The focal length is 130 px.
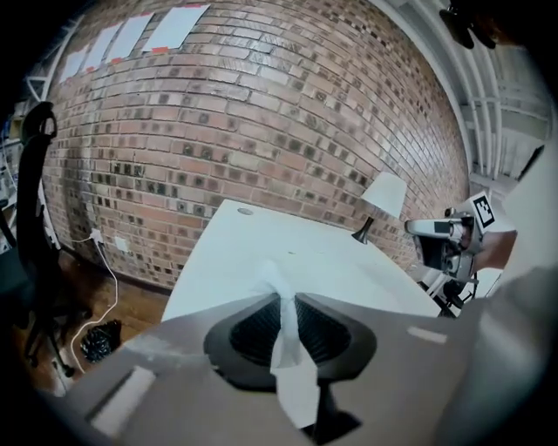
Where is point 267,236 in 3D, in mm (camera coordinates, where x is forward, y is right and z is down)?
(367, -47, 27)

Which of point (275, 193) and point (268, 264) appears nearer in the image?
point (268, 264)

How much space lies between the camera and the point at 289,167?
52.5 cm

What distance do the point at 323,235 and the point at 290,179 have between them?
27.4 cm

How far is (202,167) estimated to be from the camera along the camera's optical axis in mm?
447

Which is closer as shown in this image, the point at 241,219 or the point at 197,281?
the point at 197,281

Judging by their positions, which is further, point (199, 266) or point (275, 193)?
point (275, 193)

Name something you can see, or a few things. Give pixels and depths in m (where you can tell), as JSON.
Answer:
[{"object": "brick wall", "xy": [262, 114], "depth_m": 0.407}, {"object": "black chair", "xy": [35, 227]}, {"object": "white table", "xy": [262, 253], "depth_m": 0.292}, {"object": "white tissue", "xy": [288, 348]}]

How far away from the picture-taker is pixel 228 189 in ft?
1.679

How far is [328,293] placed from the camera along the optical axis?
24.1cm

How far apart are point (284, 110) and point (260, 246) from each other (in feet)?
1.683

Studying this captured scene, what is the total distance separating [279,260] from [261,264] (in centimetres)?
4.9

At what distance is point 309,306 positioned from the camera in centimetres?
8.3

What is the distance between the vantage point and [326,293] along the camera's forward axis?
0.240 meters

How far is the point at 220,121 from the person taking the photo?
385 mm

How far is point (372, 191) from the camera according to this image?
1.778 ft

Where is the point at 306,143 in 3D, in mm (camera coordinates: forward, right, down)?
(490, 92, -346)

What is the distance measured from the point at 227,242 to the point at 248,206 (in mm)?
277
